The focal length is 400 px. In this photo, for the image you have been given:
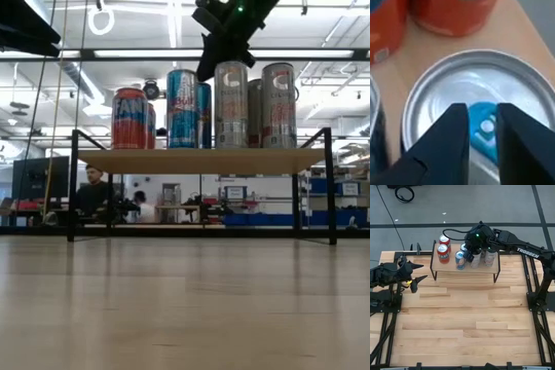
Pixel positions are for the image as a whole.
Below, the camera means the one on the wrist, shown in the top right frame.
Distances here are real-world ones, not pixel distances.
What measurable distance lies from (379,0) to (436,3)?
0.051 metres

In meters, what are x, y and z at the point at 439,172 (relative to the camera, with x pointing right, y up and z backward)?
(-0.004, -0.013, -0.069)

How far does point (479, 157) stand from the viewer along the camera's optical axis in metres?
0.123

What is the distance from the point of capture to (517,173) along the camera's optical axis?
8.7 cm

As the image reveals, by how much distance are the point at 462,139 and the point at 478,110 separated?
0.148 ft

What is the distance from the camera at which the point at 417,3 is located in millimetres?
254

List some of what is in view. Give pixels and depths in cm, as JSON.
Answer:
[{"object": "slim blue cans", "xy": [482, 134], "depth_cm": 12.6}]

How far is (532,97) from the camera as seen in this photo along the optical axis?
0.133 metres

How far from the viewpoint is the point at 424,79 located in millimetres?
129

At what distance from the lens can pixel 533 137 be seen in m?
0.084

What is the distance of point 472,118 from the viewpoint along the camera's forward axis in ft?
0.418

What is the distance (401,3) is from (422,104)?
0.113m

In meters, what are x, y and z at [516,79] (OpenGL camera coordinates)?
(0.018, 0.005, -0.134)

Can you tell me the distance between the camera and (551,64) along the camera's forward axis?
28.9cm
